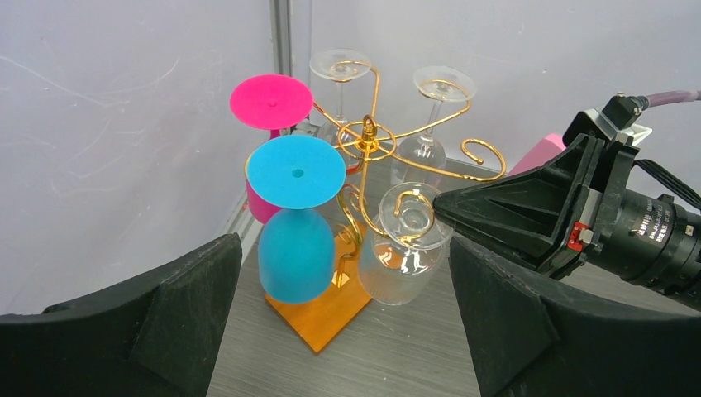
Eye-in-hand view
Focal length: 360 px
**Question:** Which is nearer to the camera, would you say: pixel (677, 356) or pixel (273, 263)? Answer in a sentence.
**Answer:** Between pixel (677, 356) and pixel (273, 263), the one closer to the camera is pixel (677, 356).

**Question:** Please give distance of pixel (489, 294) from pixel (31, 106). I need it in meters. Answer in a sentence.
**Answer:** The real-world distance between pixel (489, 294) and pixel (31, 106) is approximately 0.357 metres.

**Question:** Please report the distance between the lens and pixel (193, 107). I need it in meters. Tell me briefly.
**Answer:** The image puts pixel (193, 107) at a depth of 0.489 metres.

**Question:** What's the camera depth reading for pixel (306, 249)? I need it in meters. Answer in a sentence.
**Answer:** From where the picture was taken, pixel (306, 249) is about 0.328 metres away.

**Question:** Estimate the distance between the camera and pixel (31, 106). I need it in meters. Tell me briefly.
**Answer:** Measured from the camera, pixel (31, 106) is 0.280 metres away.

**Question:** What depth does the camera see pixel (489, 294) at? I need it in meters. Answer in a sentence.
**Answer:** Relative to the camera, pixel (489, 294) sits at a depth of 0.107 metres.

**Question:** Tell me the distance from the camera to pixel (184, 141). I need it in meters. Tell me briefly.
**Answer:** From the lens, pixel (184, 141) is about 0.489 metres away.

